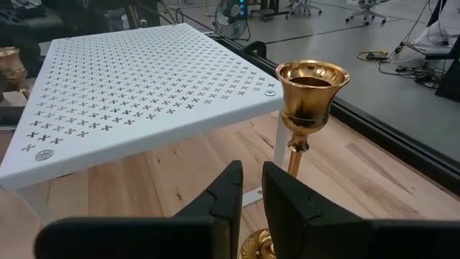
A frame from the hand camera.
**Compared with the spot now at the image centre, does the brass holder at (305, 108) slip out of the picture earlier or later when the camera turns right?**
later

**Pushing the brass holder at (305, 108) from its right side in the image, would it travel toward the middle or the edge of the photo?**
the middle

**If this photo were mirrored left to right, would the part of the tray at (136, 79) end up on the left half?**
no

